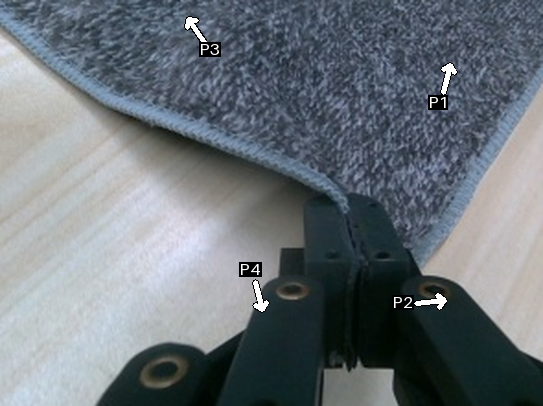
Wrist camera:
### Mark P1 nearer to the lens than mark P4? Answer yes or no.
No

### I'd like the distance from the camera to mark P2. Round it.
0.06 metres

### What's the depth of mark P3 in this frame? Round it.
0.13 metres

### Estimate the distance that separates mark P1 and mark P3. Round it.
0.10 metres

